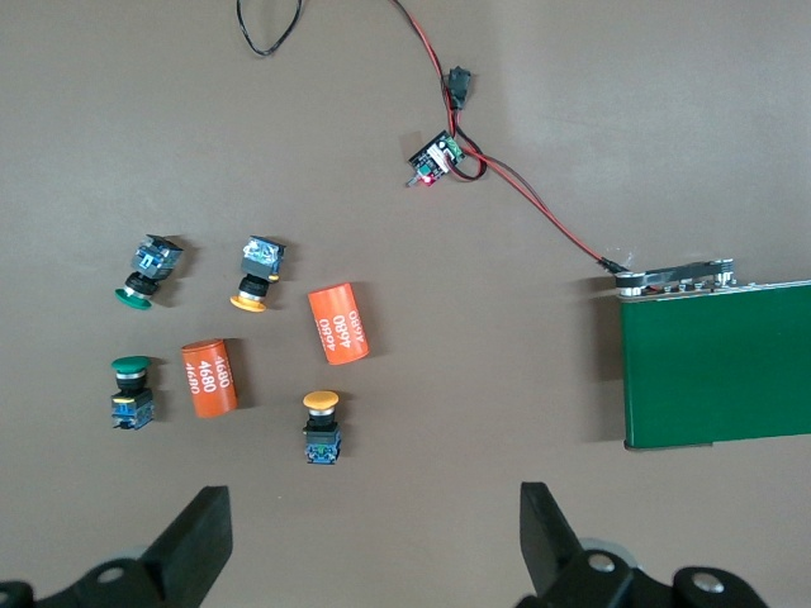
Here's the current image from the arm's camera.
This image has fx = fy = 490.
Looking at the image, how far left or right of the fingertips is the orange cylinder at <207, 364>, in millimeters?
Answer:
About 210 mm to the left, I think.
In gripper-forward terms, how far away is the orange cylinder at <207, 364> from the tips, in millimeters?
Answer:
Roughly 366 mm.
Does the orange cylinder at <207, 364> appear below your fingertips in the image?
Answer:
No.
